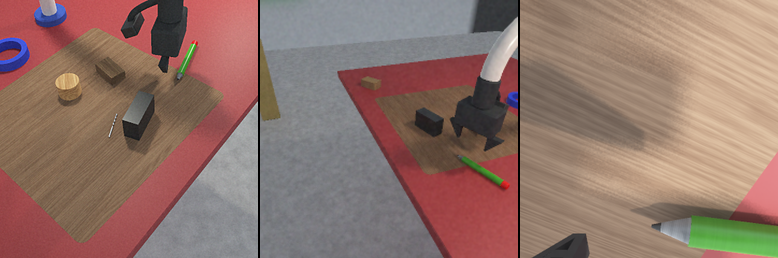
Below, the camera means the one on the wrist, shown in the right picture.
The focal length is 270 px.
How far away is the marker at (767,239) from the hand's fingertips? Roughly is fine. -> 5 centimetres
